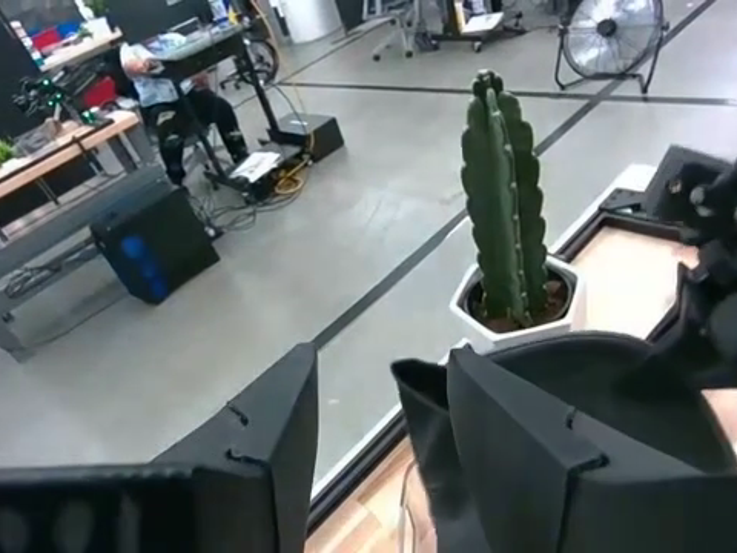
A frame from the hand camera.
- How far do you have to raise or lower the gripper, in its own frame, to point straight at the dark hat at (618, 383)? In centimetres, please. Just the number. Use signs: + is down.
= 10.4
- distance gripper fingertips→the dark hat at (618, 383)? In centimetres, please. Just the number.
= 24.6
